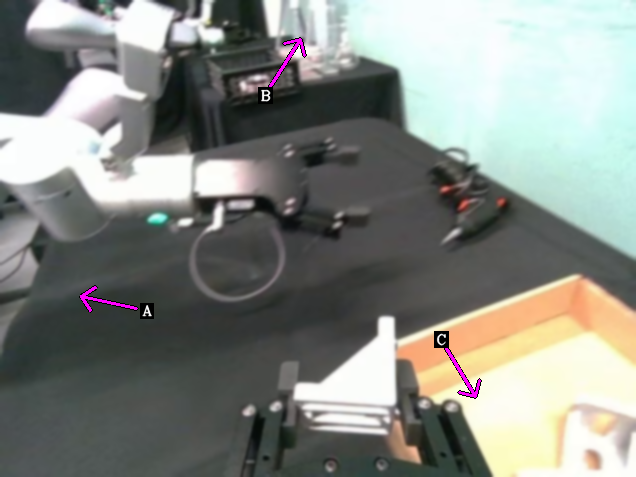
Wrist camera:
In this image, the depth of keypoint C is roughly 28.1 centimetres.
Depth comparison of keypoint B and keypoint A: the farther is keypoint B.
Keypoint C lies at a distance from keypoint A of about 38.5 centimetres.
